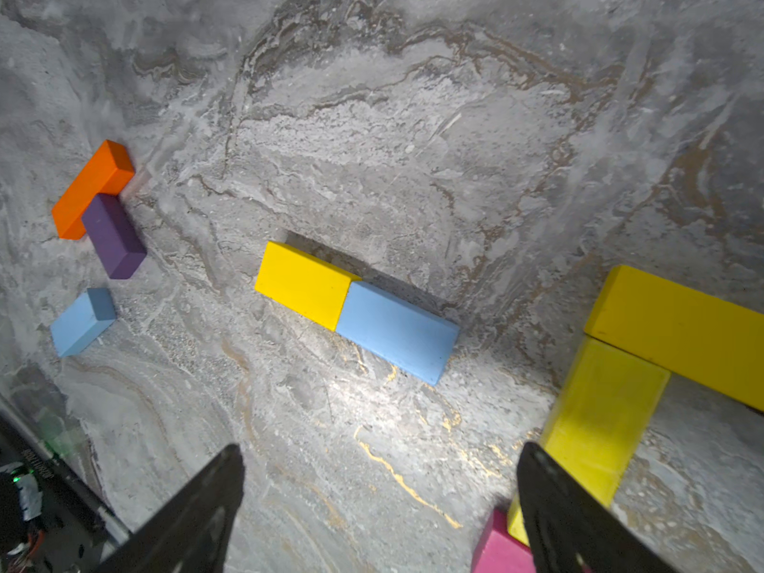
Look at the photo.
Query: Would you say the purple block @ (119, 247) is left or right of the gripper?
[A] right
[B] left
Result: B
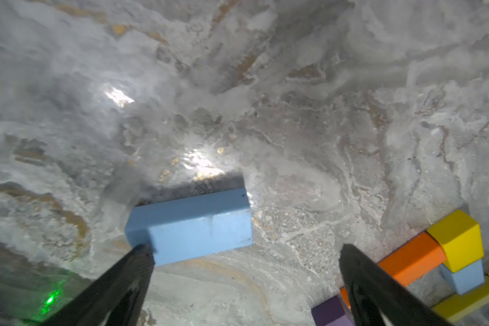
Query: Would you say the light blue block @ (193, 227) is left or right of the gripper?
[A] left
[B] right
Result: A
